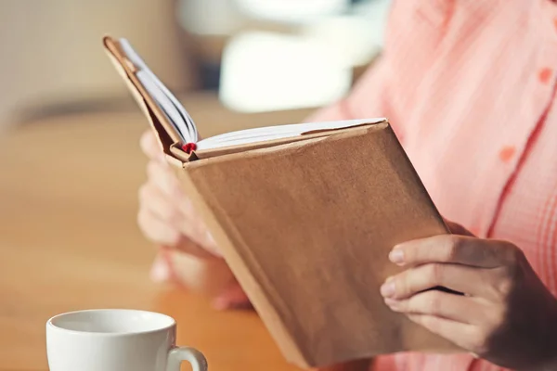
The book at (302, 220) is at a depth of 104 cm.
